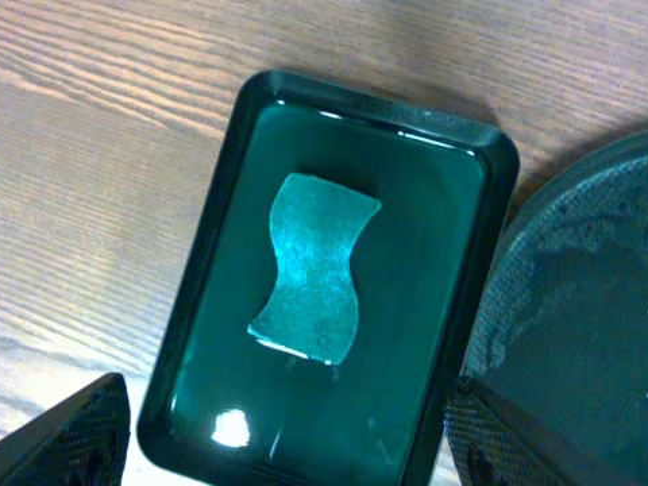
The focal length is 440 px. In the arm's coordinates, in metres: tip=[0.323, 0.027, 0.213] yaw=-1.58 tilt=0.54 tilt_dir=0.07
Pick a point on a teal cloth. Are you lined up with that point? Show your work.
Teal cloth: at (304, 324)
Where the gripper would land: (301, 320)
Offset right in the picture ≈ 0.002 m
Offset up in the picture ≈ -0.003 m
Picture right, in the arm's axes = (cos(yaw), sin(yaw)) = (cos(-1.58), sin(-1.58)) = (-0.009, -1.000)
Picture up, in the arm's axes = (-sin(yaw), cos(yaw)) = (1.000, -0.009)
Move = offset right × picture right + offset up × picture up = 0.002 × (-0.009, -1.000) + (-0.003) × (1.000, -0.009) = (-0.003, -0.002) m
New position = tip + move = (0.323, 0.027) + (-0.003, -0.002) = (0.320, 0.025) m
Distance to move = √((-0.003)² + (-0.002)²) = 0.004 m
Lined up (within 0.02 m)? 0.004 < 0.02, so yes
